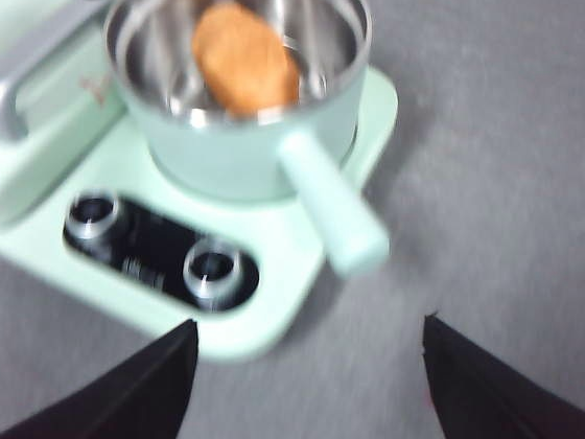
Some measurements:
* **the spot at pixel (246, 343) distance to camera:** 27.3 cm
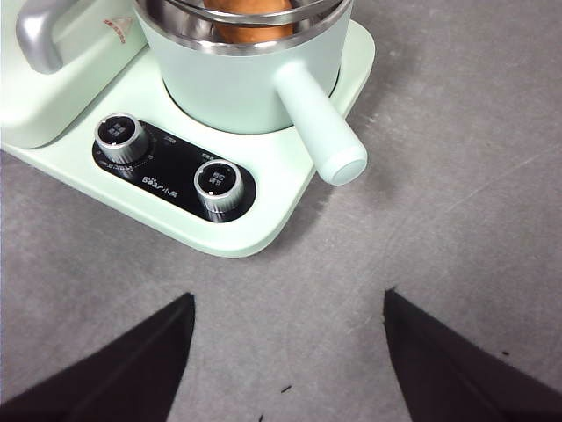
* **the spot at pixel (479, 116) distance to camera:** 40.1 cm
